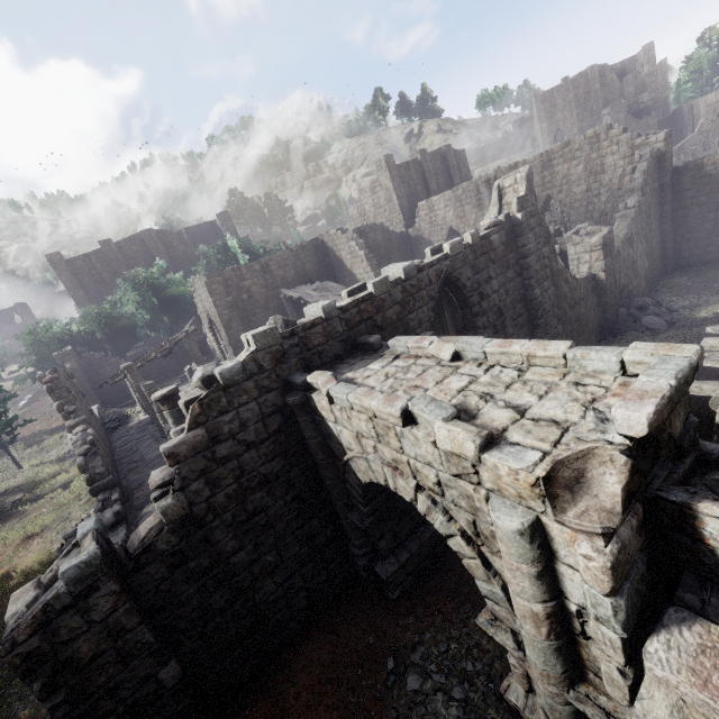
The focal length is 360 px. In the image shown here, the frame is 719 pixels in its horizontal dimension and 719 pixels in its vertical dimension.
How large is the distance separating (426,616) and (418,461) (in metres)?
4.58

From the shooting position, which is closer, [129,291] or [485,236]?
[485,236]

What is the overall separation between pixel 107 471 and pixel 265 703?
9.84 metres

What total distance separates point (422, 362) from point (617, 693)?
4.32 metres

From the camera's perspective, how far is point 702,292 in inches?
678

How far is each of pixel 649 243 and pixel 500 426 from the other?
22.6 metres

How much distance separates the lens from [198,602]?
6.26m

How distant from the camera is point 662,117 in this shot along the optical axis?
65.4 metres

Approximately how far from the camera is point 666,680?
2.77m

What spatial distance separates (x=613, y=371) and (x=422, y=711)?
5916 mm

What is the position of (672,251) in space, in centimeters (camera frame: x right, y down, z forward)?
(1837, -637, 2111)

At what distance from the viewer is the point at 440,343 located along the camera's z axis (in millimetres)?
5895

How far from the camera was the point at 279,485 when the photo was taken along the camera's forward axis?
7.09 m

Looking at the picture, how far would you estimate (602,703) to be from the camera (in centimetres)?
359

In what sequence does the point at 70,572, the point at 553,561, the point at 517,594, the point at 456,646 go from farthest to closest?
the point at 456,646 → the point at 70,572 → the point at 517,594 → the point at 553,561

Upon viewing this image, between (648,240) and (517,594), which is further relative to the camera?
(648,240)

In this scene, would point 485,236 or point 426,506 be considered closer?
point 426,506

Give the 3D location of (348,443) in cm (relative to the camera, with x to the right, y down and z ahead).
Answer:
(-18, 142, 609)

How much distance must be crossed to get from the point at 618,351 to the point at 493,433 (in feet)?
5.23

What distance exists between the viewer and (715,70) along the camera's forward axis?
2827 inches

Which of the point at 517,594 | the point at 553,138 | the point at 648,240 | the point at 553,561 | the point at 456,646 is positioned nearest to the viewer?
the point at 553,561

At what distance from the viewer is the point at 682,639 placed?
286 cm

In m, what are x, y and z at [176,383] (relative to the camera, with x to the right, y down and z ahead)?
(-14.23, 1.88, 28.02)
